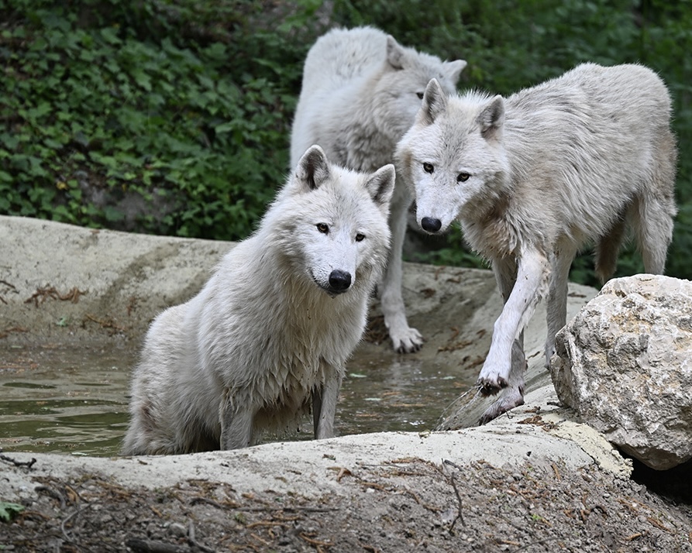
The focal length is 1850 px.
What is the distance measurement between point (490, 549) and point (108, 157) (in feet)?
45.7

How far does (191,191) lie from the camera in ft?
65.6

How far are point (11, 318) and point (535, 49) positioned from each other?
462 inches

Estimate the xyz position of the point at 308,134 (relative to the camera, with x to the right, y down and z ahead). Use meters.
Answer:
(-0.36, -1.33, 17.31)

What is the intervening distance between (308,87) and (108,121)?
314 centimetres

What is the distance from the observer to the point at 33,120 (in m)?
20.1

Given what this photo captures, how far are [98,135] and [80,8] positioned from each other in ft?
9.67

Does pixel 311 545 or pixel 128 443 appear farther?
pixel 128 443

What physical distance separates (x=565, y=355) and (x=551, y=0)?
17236 millimetres

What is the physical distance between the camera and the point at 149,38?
2366 centimetres

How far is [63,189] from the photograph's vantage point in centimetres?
1953

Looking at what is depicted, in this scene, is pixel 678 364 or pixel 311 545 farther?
pixel 678 364

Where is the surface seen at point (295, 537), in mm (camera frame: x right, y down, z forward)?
(-168, 870, 6172)

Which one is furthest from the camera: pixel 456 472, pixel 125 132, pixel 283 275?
pixel 125 132

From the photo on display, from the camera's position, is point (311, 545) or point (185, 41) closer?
point (311, 545)

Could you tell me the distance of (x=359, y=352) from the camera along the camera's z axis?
1700 cm

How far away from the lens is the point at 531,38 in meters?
25.2

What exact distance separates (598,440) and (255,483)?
2.49m

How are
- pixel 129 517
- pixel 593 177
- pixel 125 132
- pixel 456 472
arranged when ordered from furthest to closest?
pixel 125 132 → pixel 593 177 → pixel 456 472 → pixel 129 517

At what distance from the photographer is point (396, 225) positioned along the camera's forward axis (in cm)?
1692

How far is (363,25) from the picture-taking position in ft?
80.0

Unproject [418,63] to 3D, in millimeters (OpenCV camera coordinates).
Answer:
(681, -1988, 17297)

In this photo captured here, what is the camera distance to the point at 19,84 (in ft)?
68.1
